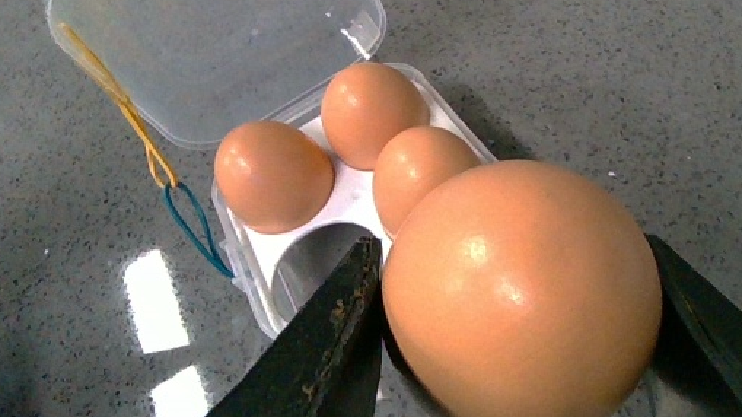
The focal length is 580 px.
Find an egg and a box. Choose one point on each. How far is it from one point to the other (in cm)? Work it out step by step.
Egg: pixel (519, 301), depth ~ 7.3 cm
Box: pixel (293, 258), depth ~ 22.0 cm
Gap in the image plane ~ 7.4 cm
Depth gap = 22.0 - 7.3 = 14.7 cm
Distance = sqrt(gap in the image plane**2 + depth gap**2) = sqrt(7.4**2 + 14.7**2) = 16.5 cm
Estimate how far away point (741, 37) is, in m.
0.265
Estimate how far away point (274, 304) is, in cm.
21.1
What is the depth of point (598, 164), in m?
0.245
